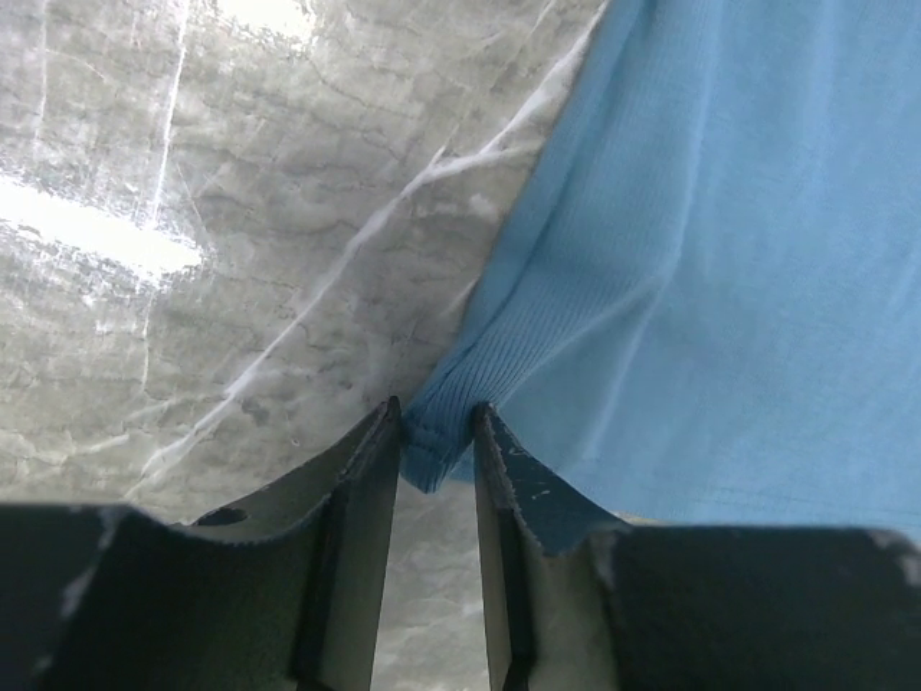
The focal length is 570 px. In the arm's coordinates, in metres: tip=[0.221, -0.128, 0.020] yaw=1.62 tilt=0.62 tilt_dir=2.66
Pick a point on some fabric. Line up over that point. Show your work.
Fabric: pixel (692, 331)
Where the gripper would land: (429, 406)
Offset right in the picture ≈ 0.084 m
Offset up in the picture ≈ 0.014 m
Picture right, in the arm's axes = (cos(yaw), sin(yaw)) = (cos(1.62), sin(1.62)) = (-0.049, 0.999)
Picture up, in the arm's axes = (-sin(yaw), cos(yaw)) = (-0.999, -0.049)
Move = offset right · picture right + offset up · picture up = 0.084 · (-0.049, 0.999) + 0.014 · (-0.999, -0.049) = (-0.018, 0.083) m
Goal = tip + move = (0.221, -0.128) + (-0.018, 0.083) = (0.203, -0.045) m
Distance to move = √((-0.018)² + 0.083²) = 0.085 m
Lined up already (within 0.02 m)? 0.085 ≥ 0.02, so no
